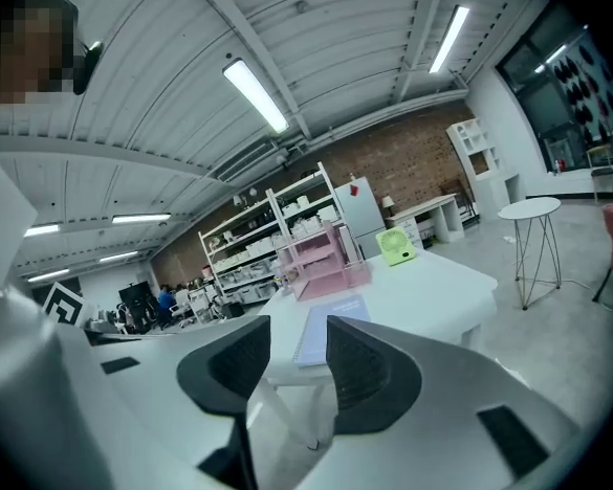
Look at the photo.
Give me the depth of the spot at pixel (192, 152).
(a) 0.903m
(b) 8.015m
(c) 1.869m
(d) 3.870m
(c) 1.869m
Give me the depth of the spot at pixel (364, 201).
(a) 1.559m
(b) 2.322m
(b) 2.322m
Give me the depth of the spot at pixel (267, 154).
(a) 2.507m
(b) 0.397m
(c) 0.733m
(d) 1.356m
(a) 2.507m
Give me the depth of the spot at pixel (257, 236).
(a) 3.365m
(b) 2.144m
(a) 3.365m
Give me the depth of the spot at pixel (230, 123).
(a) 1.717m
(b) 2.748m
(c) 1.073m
(a) 1.717m
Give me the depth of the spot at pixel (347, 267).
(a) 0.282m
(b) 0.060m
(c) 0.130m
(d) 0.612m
(d) 0.612m
